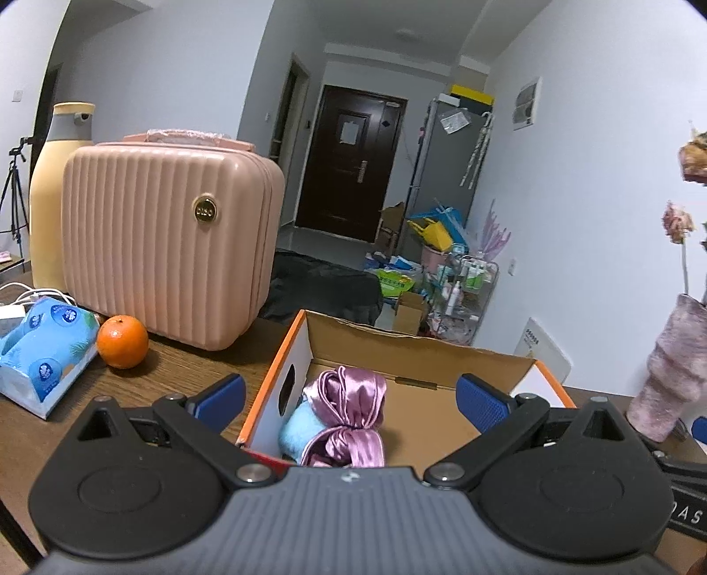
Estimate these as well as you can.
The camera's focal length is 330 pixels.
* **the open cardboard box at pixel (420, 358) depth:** 410 mm
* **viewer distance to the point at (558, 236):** 1234 mm
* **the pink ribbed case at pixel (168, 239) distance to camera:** 315 mm
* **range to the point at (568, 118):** 1174 mm
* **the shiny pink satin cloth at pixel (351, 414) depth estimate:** 248 mm
